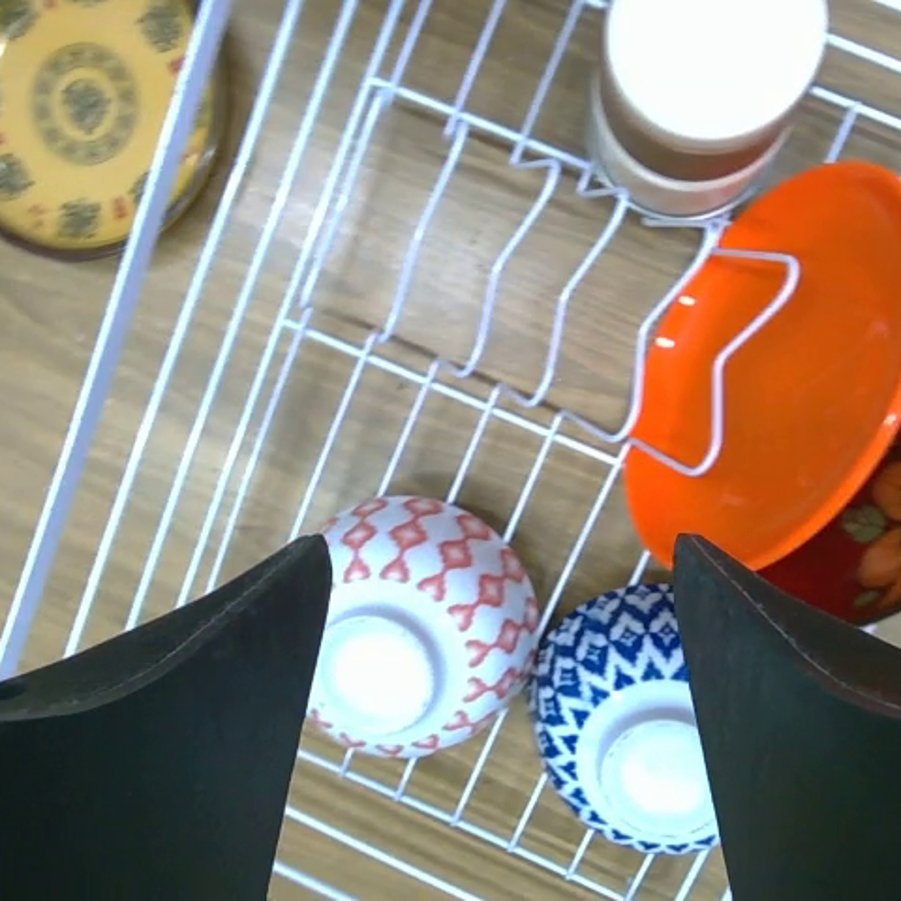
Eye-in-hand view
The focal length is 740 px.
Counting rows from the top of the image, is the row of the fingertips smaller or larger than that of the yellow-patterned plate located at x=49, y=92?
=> larger
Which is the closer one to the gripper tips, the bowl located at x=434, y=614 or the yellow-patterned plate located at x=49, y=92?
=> bowl
